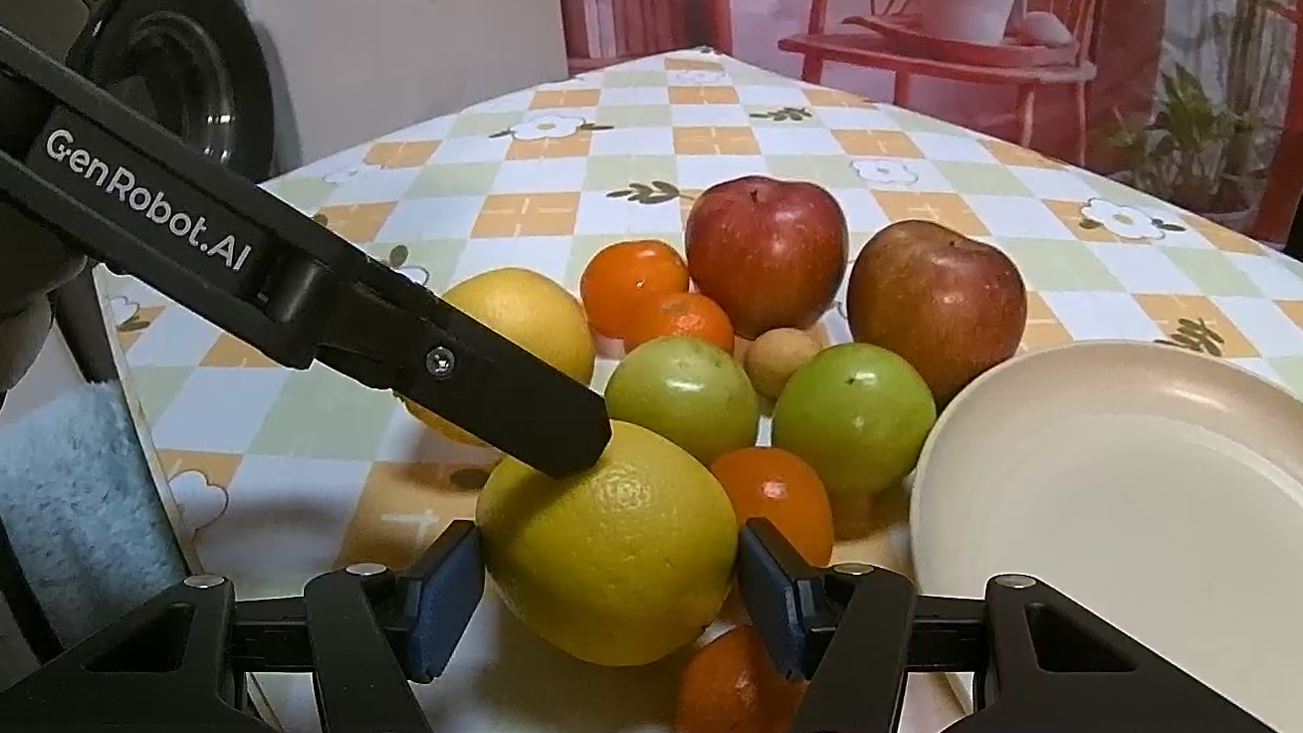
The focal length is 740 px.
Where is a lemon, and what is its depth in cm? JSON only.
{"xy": [614, 561], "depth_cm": 13.0}
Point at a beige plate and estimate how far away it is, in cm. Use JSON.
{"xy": [1168, 489], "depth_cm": 19.3}
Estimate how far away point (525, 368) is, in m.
0.136
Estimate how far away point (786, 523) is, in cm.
17.9
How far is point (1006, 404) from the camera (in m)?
0.218
